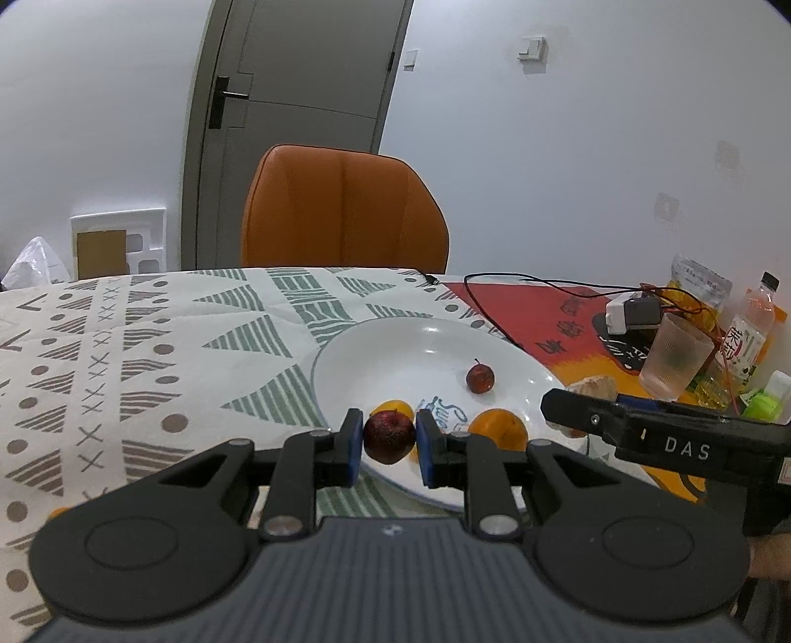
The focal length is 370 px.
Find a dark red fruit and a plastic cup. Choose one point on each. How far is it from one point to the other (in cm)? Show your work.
Dark red fruit: pixel (388, 432), depth: about 13.1 cm
Plastic cup: pixel (682, 346), depth: about 34.9 cm
Offset in the image plane: about 36.0 cm
Depth offset = 34.9 - 13.1 = 21.8 cm
Straight-line distance = sqrt(offset in the image plane^2 + depth offset^2) = sqrt(36.0^2 + 21.8^2) = 42.1 cm
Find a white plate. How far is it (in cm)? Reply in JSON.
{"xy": [418, 362], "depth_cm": 32.2}
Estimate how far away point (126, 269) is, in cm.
125.6
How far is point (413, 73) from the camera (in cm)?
132.4
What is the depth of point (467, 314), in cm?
44.5
